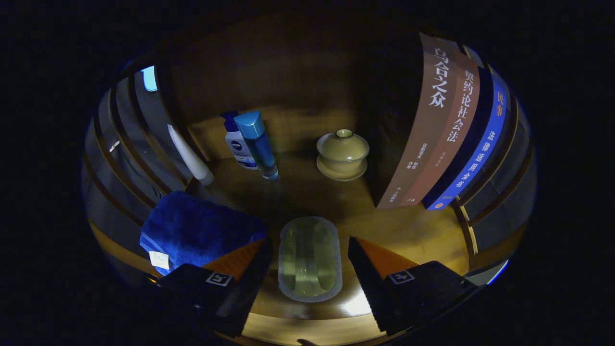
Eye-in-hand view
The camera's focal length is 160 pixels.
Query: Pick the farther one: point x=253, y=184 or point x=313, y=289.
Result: point x=253, y=184
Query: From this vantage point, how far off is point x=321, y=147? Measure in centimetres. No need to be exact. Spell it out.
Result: twenty-four centimetres
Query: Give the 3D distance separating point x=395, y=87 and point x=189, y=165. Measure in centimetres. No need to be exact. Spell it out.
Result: thirty-six centimetres
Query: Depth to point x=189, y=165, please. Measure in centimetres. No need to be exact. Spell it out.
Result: twenty-four centimetres
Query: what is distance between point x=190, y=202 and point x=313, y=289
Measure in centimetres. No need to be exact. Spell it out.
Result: twenty centimetres
